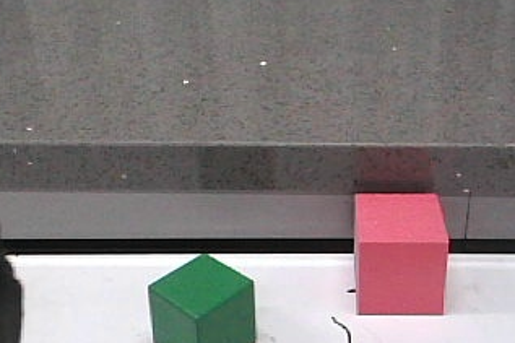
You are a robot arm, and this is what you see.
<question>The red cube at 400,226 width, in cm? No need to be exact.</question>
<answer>6 centimeters wide.</answer>
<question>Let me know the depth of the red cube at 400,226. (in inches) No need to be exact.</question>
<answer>21 inches, roughly.</answer>
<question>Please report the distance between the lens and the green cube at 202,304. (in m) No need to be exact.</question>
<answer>About 0.48 meters.</answer>
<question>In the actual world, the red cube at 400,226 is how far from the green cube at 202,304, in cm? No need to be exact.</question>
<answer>Looks like 14 centimeters.</answer>
